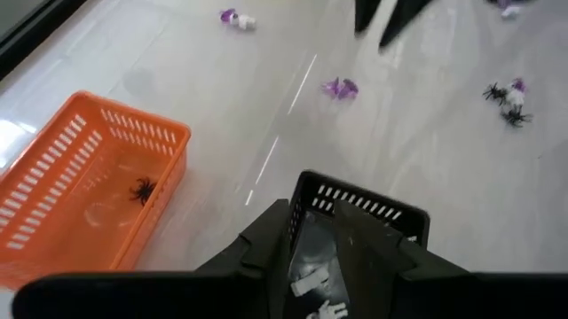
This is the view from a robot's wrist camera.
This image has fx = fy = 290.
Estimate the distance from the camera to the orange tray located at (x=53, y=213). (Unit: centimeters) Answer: 25.0 cm
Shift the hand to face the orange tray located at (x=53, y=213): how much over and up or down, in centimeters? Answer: 21.6 cm to the left; 7.2 cm down
